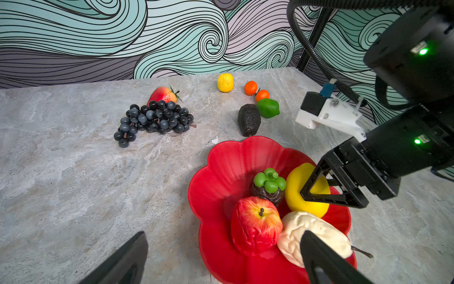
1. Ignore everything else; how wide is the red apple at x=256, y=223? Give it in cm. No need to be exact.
7 centimeters
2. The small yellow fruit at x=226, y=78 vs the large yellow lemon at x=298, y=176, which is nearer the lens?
The large yellow lemon
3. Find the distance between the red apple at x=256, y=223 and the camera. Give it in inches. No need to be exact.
8 inches
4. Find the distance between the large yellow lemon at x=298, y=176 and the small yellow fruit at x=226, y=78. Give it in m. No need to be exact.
0.35 meters
